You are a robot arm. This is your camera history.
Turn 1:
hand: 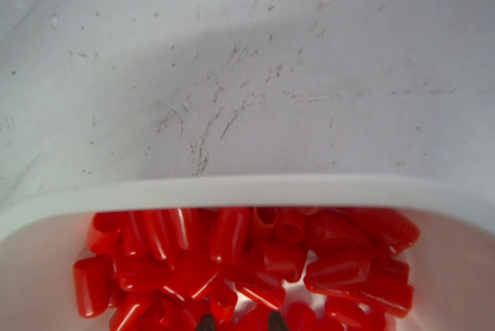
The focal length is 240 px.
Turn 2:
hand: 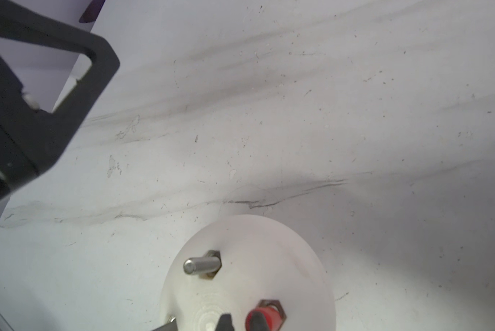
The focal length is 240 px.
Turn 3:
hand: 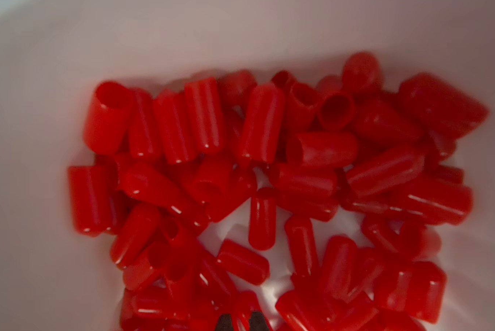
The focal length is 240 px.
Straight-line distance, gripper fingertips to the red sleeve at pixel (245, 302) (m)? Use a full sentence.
The separation between the fingertips and the red sleeve at pixel (245, 302) measures 0.014 metres.
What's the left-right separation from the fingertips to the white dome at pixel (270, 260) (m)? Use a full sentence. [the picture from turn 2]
The left/right displacement of the white dome at pixel (270, 260) relative to the tool tip is 0.017 metres right.
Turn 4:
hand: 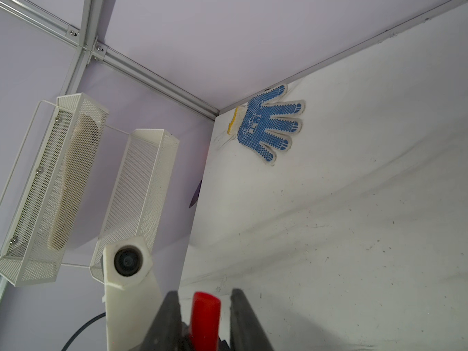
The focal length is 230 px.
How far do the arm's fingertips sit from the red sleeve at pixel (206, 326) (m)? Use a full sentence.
The red sleeve at pixel (206, 326) sits 0.010 metres from the gripper's fingertips.
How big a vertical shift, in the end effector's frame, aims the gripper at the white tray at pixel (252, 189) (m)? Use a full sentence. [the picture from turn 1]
In the end effector frame, the vertical misalignment between the approach axis and the white tray at pixel (252, 189) is 0.064 metres up.
